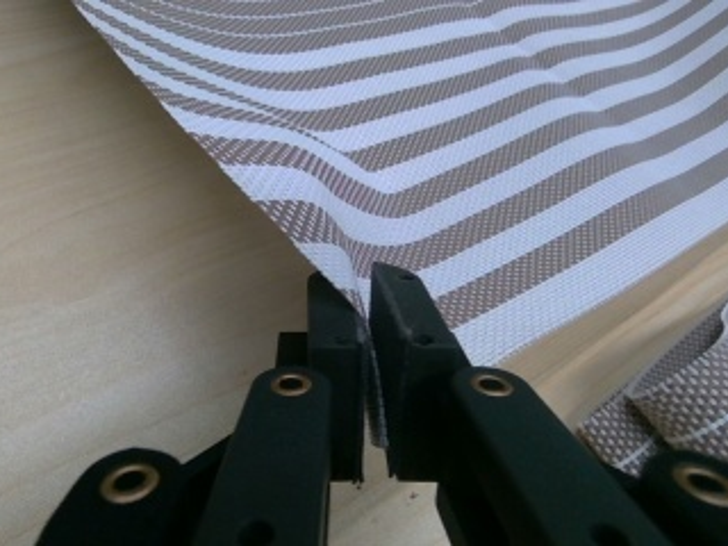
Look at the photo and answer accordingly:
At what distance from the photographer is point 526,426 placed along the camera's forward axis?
0.065 m

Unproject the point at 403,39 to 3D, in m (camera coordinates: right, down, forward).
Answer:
(0.017, -0.100, 0.214)

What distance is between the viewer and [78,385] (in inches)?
4.43

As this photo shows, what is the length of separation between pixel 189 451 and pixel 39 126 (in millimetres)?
115

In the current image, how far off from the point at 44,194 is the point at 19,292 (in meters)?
0.033

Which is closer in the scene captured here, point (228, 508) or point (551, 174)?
point (228, 508)

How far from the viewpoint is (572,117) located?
0.219 m

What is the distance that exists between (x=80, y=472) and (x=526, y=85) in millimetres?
219

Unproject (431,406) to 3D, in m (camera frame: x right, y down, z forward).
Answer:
(0.010, 0.021, 0.080)

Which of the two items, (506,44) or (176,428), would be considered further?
(506,44)

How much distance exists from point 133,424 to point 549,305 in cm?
13.0

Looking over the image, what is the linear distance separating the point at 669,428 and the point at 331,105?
0.146 metres

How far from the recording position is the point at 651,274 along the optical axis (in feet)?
0.633

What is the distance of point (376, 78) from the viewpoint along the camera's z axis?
0.654ft

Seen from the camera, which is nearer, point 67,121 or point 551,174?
point 67,121

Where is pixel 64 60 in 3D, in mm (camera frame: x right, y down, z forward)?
(-108, -77, 167)

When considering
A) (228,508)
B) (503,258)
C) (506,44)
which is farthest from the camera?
(506,44)

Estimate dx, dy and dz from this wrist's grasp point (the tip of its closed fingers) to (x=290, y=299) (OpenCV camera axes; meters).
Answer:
(-0.020, 0.000, 0.029)

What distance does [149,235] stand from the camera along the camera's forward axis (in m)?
0.140

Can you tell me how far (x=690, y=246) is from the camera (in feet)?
0.673

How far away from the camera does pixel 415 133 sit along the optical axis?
0.627 feet

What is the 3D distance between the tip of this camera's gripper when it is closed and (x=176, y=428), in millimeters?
53

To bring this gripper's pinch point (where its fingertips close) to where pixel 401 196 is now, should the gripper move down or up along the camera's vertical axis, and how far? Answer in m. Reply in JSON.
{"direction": "up", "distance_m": 0.034}

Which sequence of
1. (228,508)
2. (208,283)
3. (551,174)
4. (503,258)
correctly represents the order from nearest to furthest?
(228,508), (208,283), (503,258), (551,174)

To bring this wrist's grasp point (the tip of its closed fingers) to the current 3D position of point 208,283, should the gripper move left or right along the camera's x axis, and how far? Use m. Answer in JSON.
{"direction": "left", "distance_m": 0.043}

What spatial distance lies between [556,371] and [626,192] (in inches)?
3.61

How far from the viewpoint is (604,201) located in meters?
0.199
